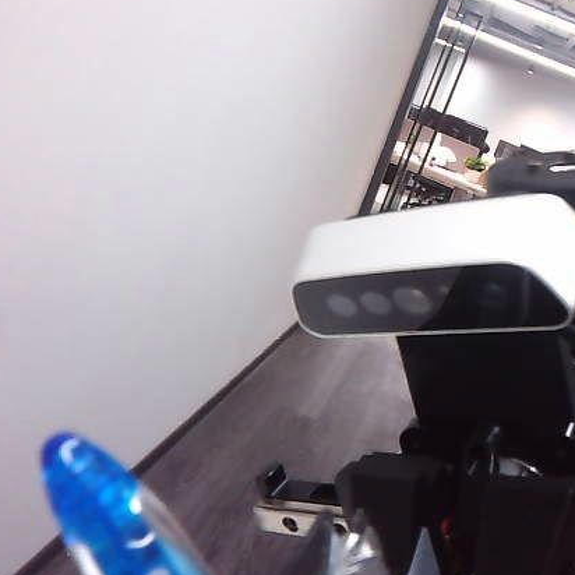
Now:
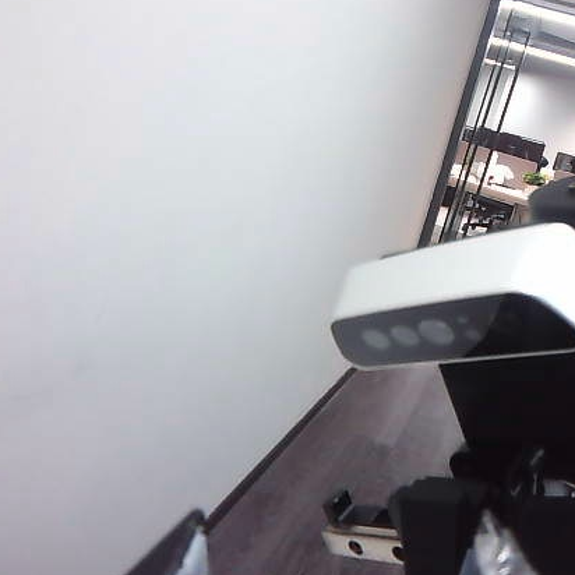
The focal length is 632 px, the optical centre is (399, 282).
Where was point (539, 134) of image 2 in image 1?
[483, 120]
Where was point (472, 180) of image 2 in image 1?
[414, 160]
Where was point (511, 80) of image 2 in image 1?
[460, 63]
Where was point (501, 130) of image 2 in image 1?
[447, 112]
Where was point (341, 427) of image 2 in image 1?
[264, 397]
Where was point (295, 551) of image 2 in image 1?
[208, 519]
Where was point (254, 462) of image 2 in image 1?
[172, 428]
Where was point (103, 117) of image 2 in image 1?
[29, 54]
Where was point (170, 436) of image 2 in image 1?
[83, 396]
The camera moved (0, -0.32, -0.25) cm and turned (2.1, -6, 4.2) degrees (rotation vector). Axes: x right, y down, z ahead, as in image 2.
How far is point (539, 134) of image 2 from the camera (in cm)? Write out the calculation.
Same point in image 1: (483, 120)
Lens distortion: small
With the camera's turn undone = (483, 120) rotated by (-2.1, 6, -4.2) degrees = (539, 134)
Parallax in x = 539 - 539 = 0 px, too small to triangulate
Depth ≈ 351.4 cm
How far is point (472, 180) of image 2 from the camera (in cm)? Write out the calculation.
Same point in image 1: (414, 160)
Lens distortion: small
With the camera's turn undone = (414, 160) rotated by (-2.1, 6, -4.2) degrees = (472, 180)
Parallax in x = 472 - 472 = 0 px, too small to triangulate
Depth ≈ 342.1 cm
